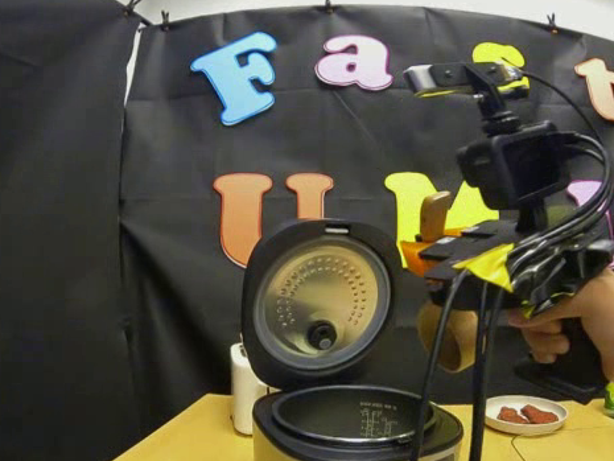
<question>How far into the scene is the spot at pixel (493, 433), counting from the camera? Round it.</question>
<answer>The spot at pixel (493, 433) lies at roughly 26 in from the camera.</answer>
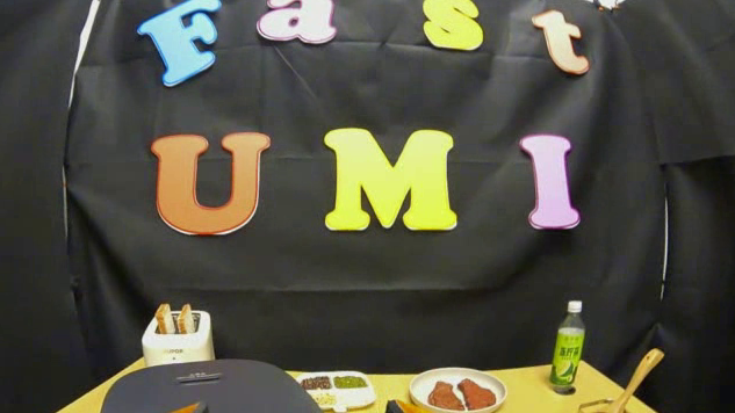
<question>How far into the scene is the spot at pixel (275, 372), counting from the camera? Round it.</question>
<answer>The spot at pixel (275, 372) lies at roughly 14 in from the camera.</answer>
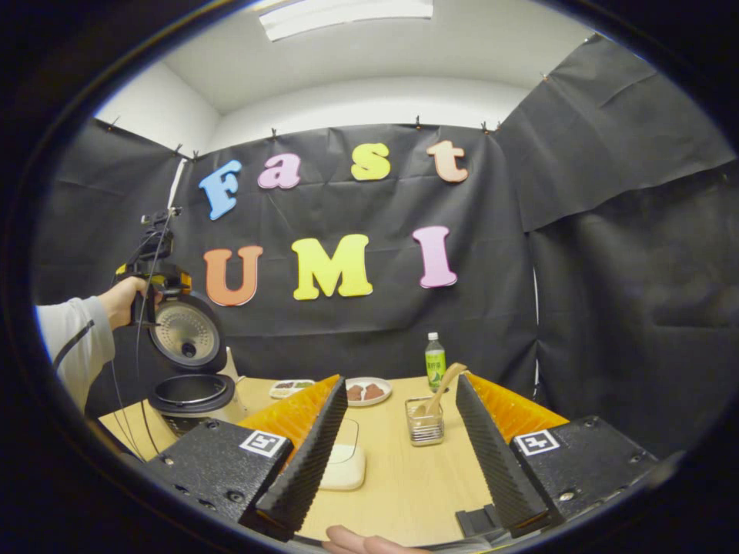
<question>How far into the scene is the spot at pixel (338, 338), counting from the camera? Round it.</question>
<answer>The spot at pixel (338, 338) lies at roughly 41 in from the camera.</answer>
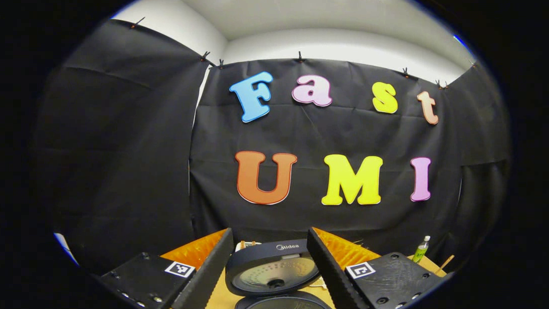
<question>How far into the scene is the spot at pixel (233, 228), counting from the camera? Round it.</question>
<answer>The spot at pixel (233, 228) lies at roughly 29 in from the camera.</answer>
